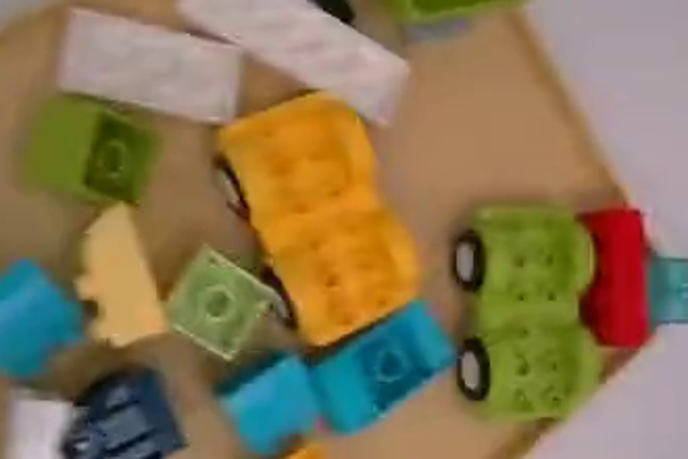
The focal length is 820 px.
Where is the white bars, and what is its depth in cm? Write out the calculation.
Position in the image: (290, 34)
Endpoints: (277, 70), (314, 2)
Apparent span = √((314 − 277)² + (70 − 2)²) = 77 px
Real span ≈ 3.3 cm
Depth = focal length × real span / apparent span = 820 × 3.3 / 77 = 35.1 cm
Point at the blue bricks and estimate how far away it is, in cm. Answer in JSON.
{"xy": [382, 366], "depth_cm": 34.2}
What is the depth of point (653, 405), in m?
0.425
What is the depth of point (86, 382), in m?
0.309
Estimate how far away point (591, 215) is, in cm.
39.2
